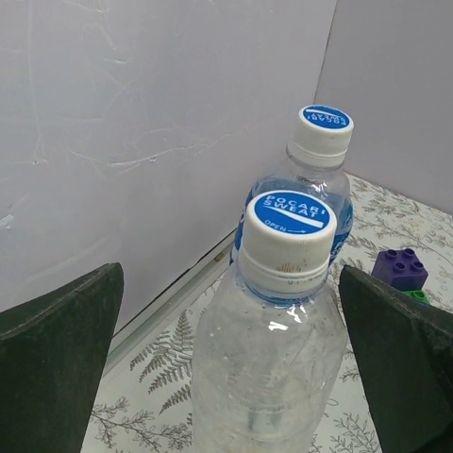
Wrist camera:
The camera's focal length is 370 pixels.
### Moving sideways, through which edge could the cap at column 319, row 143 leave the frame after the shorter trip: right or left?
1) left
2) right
2)

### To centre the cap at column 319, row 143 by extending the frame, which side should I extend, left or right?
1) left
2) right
2)

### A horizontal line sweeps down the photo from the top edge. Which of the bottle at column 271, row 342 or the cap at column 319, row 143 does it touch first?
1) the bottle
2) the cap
2)

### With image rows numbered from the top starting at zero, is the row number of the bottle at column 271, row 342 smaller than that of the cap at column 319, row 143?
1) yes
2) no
2)

